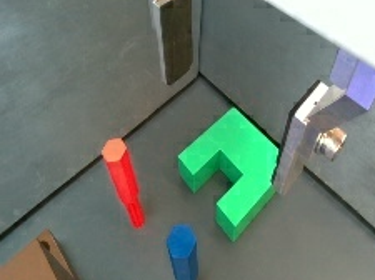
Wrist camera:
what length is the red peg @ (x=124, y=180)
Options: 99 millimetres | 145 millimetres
99 millimetres
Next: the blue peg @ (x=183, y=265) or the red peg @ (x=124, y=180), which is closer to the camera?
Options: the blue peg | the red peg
the blue peg
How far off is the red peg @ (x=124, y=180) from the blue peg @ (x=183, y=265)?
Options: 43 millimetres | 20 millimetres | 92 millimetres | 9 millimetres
92 millimetres
